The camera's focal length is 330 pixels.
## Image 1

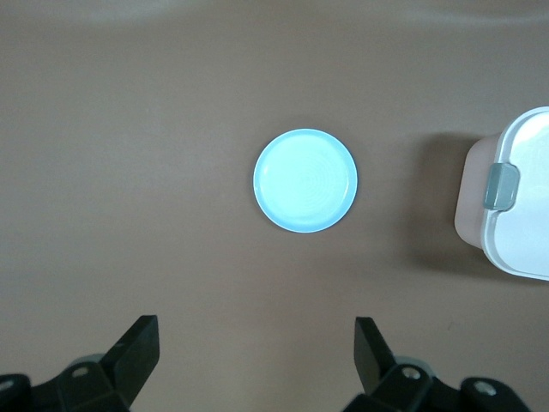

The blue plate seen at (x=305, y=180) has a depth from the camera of 610 mm.
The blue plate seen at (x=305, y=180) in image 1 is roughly 187 mm across.
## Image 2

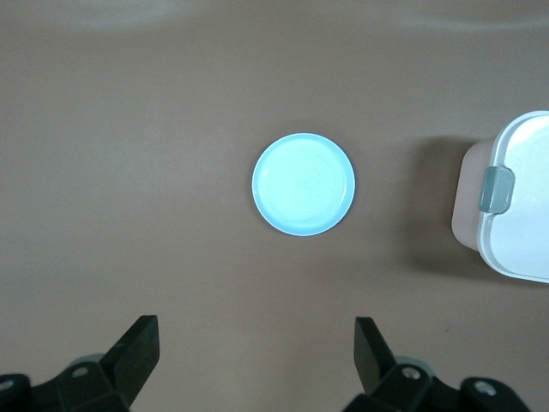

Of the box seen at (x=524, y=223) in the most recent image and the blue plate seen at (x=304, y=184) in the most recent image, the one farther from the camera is the blue plate.
